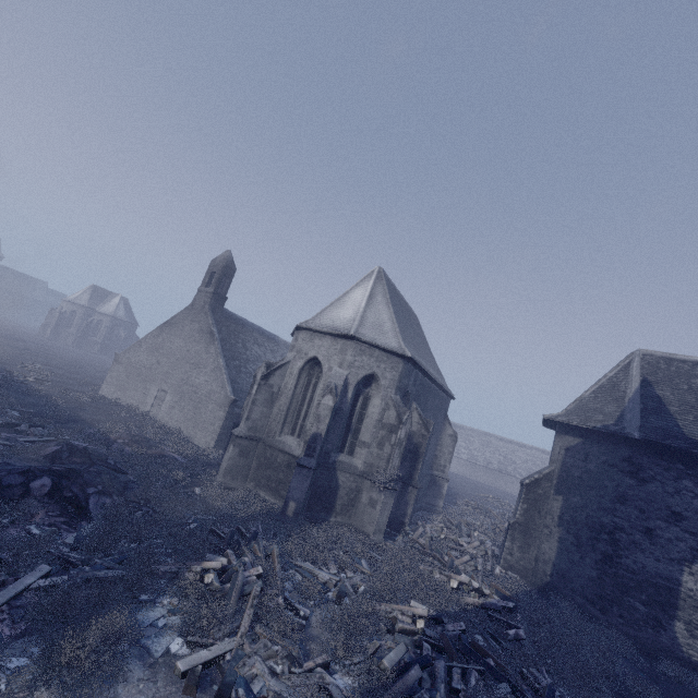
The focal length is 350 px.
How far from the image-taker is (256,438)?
14.7 metres

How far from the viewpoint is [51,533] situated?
24.7 ft

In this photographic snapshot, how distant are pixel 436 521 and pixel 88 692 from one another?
695 inches

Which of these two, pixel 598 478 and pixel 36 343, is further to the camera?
pixel 36 343

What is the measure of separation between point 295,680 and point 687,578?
547 inches

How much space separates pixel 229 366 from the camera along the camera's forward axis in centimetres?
2297

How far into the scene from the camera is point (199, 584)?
7.41 meters

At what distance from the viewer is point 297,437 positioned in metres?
14.9

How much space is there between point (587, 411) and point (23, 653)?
18760mm

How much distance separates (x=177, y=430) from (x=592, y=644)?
21.9 metres

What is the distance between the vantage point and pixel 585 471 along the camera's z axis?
1471 centimetres

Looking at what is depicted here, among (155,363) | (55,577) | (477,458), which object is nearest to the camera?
(55,577)

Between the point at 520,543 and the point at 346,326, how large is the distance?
1240 centimetres

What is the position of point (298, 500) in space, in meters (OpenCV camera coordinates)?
(-1.82, 5.41, 12.49)

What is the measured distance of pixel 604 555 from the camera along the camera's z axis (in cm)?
1302

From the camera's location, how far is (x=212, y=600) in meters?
7.08

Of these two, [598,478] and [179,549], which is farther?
[598,478]

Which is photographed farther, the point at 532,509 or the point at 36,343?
the point at 36,343

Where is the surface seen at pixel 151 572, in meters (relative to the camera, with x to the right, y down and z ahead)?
(-4.07, 4.58, 7.17)

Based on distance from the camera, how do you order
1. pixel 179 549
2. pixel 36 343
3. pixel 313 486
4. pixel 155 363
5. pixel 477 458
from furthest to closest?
pixel 477 458 → pixel 36 343 → pixel 155 363 → pixel 313 486 → pixel 179 549

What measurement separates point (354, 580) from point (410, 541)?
5155 millimetres

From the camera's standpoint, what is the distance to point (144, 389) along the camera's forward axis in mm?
25016

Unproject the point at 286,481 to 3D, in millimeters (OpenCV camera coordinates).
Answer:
(-2521, 5327, 14031)
